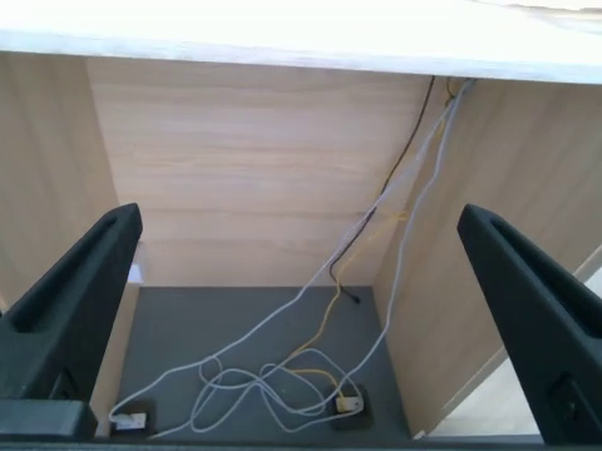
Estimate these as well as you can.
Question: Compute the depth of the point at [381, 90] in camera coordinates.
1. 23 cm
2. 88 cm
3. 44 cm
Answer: 2

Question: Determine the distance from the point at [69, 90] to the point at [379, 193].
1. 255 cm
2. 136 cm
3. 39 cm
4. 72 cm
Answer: 4

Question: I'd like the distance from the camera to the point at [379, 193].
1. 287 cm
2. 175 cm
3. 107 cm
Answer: 3

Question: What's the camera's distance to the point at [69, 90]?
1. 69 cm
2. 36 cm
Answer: 1

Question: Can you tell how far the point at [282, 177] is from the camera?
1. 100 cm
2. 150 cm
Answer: 1

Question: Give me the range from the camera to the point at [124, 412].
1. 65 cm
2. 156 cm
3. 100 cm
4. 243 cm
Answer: 3

